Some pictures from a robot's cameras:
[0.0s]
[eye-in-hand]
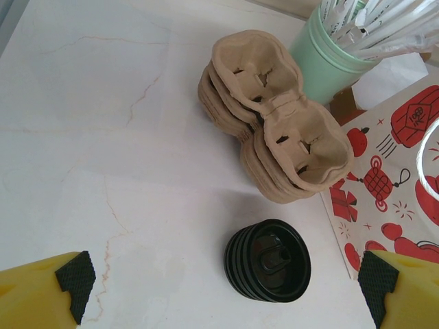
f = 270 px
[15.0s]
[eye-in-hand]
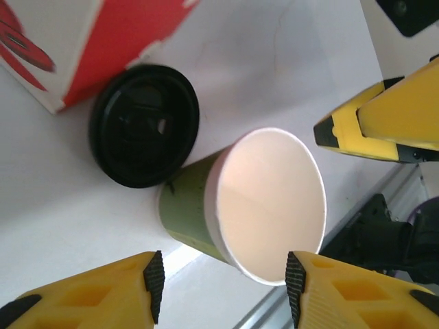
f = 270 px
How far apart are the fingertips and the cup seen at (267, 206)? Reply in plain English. 10.4 cm away.
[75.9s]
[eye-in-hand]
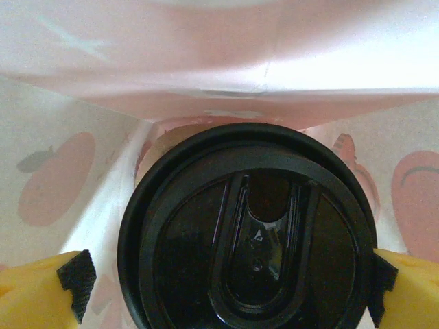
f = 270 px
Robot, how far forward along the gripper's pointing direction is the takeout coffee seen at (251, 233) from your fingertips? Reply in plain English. 0.8 cm or so.
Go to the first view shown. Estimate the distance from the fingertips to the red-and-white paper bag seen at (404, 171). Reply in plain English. About 26.8 cm from the red-and-white paper bag seen at (404, 171).
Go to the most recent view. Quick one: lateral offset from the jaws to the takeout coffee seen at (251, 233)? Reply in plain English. Best guess: 0.9 cm right.
